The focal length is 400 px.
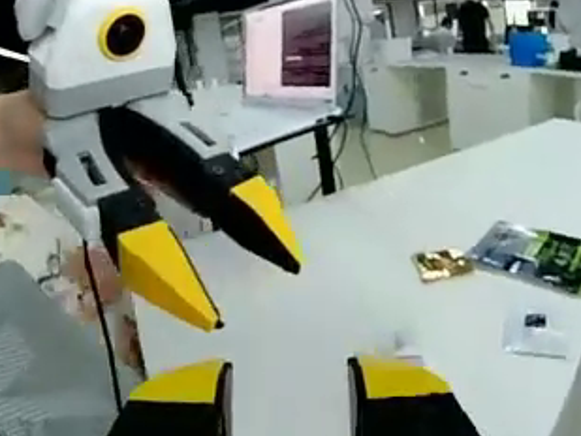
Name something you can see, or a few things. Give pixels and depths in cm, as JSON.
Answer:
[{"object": "green sachet", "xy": [533, 252], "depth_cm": 41.8}]

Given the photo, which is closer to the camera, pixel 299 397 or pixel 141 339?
pixel 299 397

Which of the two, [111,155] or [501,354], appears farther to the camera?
[501,354]

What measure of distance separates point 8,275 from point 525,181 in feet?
2.419

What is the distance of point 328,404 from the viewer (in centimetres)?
29.5

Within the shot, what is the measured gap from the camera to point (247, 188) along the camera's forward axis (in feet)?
0.605

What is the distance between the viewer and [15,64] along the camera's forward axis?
396.6 cm

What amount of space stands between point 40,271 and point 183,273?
609 mm

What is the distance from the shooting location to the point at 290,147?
2.206m

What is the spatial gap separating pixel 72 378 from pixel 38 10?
0.263m

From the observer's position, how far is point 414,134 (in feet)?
12.305

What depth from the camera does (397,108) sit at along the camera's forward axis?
3687 millimetres

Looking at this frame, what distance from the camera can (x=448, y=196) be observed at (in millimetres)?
618

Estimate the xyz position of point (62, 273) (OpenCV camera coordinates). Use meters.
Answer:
(-0.415, 0.108, 0.642)

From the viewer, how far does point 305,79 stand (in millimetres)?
765

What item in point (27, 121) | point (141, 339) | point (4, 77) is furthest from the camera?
point (4, 77)

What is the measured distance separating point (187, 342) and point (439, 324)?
25.3cm

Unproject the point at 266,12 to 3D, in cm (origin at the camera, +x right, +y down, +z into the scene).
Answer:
(-5.6, -46.8, 82.3)
